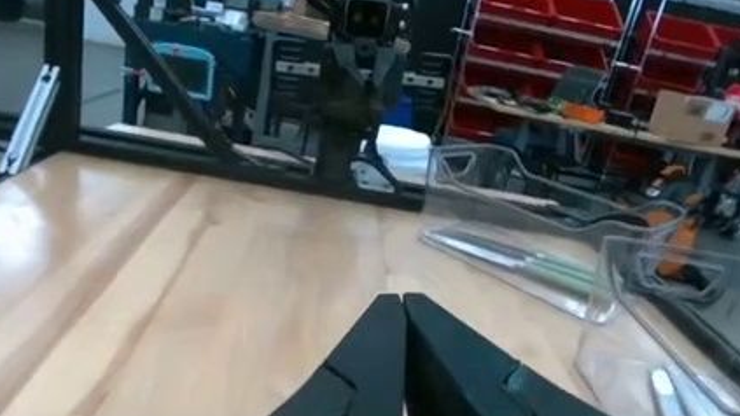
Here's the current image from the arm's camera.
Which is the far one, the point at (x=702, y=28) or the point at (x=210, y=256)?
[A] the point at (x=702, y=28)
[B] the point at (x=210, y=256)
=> [A]
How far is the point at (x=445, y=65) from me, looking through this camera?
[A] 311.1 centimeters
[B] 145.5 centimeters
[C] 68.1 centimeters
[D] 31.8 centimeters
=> [C]
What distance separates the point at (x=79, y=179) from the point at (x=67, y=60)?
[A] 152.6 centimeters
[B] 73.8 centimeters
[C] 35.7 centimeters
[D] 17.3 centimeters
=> [D]
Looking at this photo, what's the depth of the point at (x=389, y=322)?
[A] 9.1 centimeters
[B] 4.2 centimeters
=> [A]
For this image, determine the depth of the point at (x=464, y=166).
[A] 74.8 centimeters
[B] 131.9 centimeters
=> [A]
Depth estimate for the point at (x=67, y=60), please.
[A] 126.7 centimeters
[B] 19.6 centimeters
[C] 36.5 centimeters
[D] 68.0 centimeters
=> [D]
